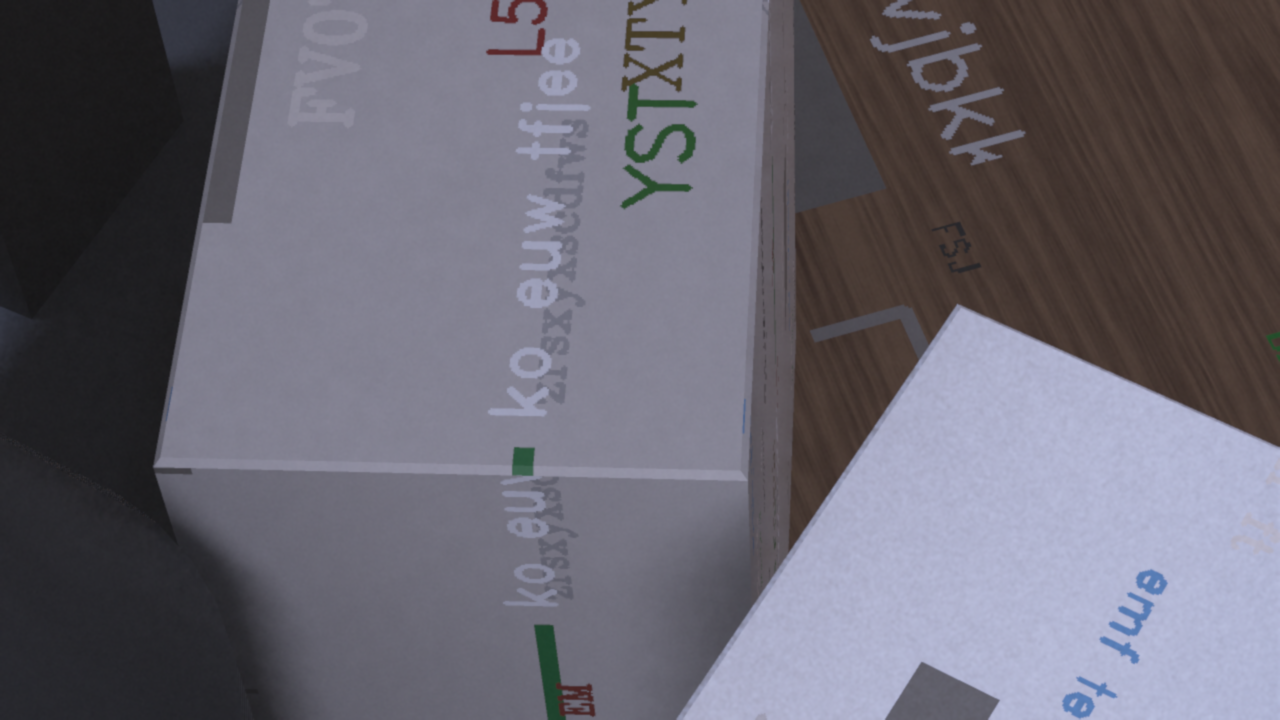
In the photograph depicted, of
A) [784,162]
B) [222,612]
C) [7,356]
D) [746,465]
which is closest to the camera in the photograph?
[746,465]

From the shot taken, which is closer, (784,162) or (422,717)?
(422,717)

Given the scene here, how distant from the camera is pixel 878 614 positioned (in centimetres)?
30.2

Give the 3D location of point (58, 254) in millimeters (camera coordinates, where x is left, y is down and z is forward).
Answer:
(112, -20, 580)

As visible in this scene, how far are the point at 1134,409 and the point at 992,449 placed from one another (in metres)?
0.016

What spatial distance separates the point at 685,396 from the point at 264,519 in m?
0.050

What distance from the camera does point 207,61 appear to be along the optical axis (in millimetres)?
616

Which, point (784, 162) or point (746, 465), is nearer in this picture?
point (746, 465)

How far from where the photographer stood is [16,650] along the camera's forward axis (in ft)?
0.960

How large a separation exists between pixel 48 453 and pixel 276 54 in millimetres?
211

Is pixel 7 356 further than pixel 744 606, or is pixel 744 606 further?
pixel 7 356

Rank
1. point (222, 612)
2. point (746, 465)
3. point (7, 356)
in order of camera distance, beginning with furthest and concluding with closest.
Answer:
point (7, 356)
point (222, 612)
point (746, 465)

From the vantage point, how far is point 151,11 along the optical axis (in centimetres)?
57.9

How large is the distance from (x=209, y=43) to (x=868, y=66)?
0.445 ft

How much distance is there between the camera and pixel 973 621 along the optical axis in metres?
0.301

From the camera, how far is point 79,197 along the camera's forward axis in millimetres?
579

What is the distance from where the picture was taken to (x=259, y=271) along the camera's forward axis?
349 millimetres

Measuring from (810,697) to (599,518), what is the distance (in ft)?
0.158

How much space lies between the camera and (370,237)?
0.351m

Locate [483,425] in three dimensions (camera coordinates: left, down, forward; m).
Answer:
(0.017, 0.007, 0.334)

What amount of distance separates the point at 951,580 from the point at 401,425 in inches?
2.65

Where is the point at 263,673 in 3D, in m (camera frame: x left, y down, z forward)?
(0.046, 0.039, 0.371)

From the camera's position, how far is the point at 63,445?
56.2cm
